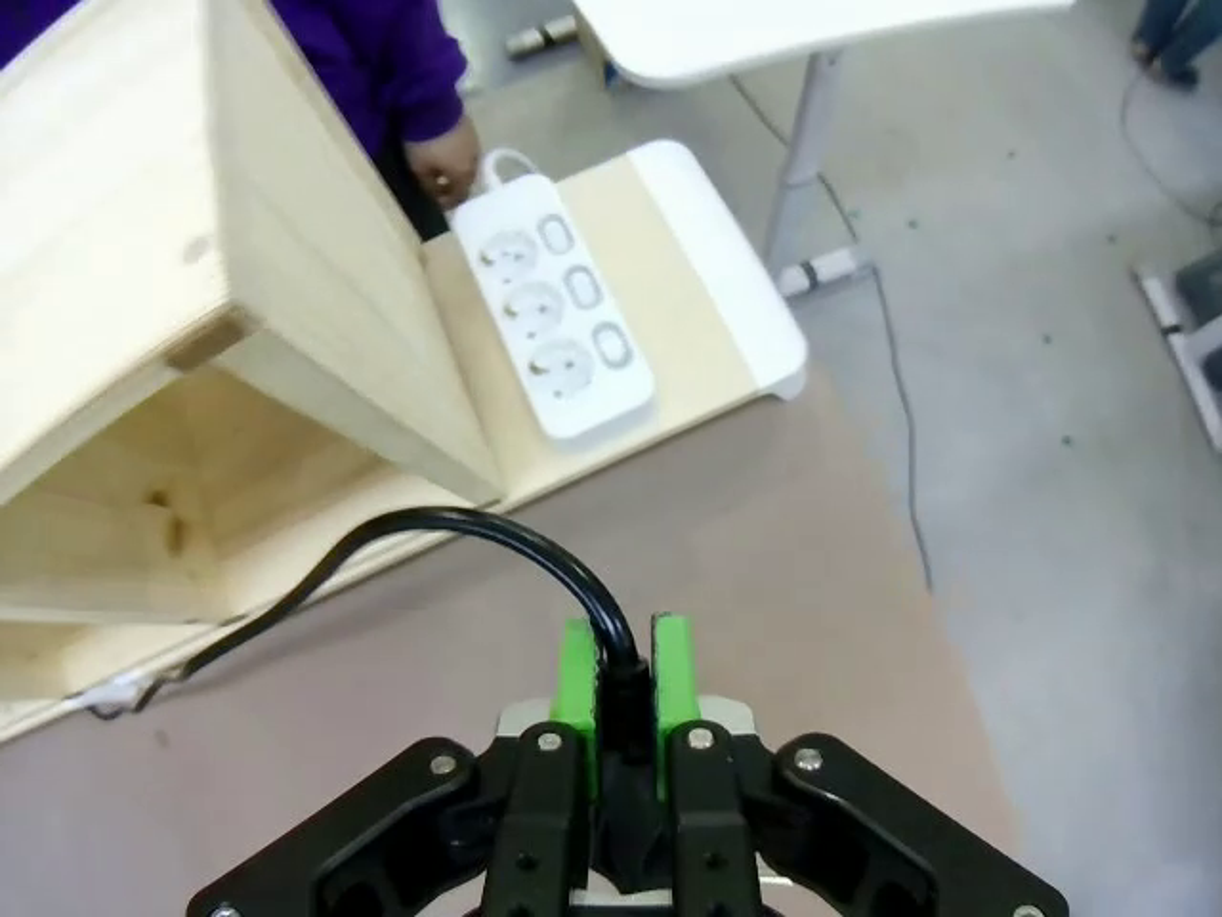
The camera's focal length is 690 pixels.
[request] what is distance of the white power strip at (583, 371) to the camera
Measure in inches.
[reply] 15.2
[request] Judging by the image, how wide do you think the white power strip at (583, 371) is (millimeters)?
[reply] 69
